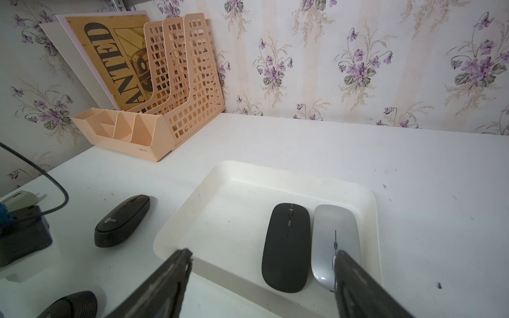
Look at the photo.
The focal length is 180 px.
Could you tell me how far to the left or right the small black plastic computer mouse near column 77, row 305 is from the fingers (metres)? left by 0.210
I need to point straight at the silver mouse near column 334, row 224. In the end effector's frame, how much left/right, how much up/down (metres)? right by 0.110, down by 0.103
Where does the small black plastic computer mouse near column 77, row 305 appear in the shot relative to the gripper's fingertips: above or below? below
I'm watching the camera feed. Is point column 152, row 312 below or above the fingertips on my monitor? below
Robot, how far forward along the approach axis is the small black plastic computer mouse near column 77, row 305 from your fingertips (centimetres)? 5.0
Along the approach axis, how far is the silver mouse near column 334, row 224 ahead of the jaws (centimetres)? 12.4
